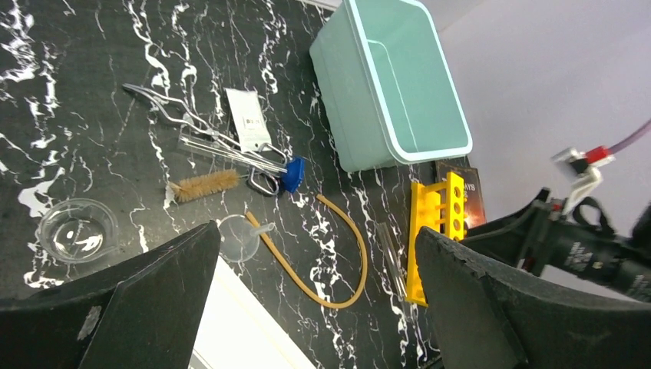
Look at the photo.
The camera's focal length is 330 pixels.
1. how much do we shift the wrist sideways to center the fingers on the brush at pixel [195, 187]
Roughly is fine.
15 cm left
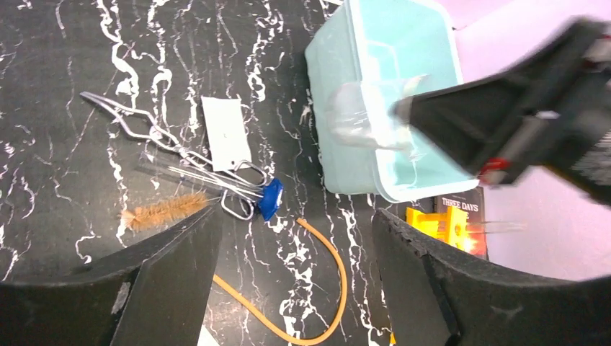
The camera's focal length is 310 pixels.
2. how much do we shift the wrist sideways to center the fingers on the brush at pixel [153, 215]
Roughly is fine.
16 cm left
